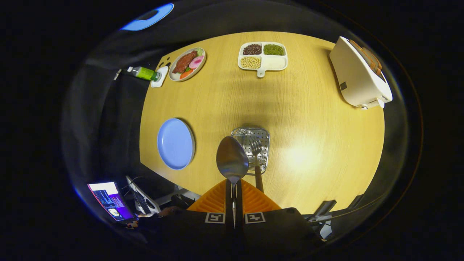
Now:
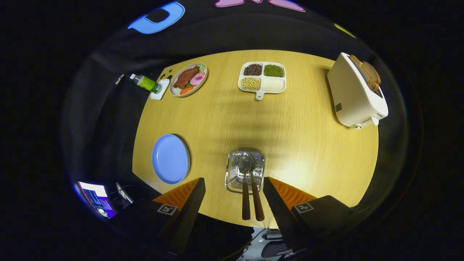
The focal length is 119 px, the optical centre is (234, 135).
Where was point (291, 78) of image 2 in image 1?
[292, 56]
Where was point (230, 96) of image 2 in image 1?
[230, 75]
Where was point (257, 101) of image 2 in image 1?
[259, 78]
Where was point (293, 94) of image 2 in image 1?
[295, 71]
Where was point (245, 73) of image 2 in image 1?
[244, 53]
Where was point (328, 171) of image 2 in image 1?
[335, 151]
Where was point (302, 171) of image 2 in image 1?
[308, 150]
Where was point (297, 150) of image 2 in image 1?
[302, 128]
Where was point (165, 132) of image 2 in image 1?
[169, 117]
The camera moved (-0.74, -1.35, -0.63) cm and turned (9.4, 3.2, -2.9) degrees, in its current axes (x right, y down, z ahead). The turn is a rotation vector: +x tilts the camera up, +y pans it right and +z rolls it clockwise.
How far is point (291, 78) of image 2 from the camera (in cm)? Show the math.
Match in image 1: (292, 56)
Lens distortion: too large to triangulate
Estimated depth ≈ 32.0 cm
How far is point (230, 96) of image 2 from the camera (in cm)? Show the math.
Match in image 1: (230, 75)
Lens distortion: too large to triangulate
Estimated depth ≈ 37.7 cm
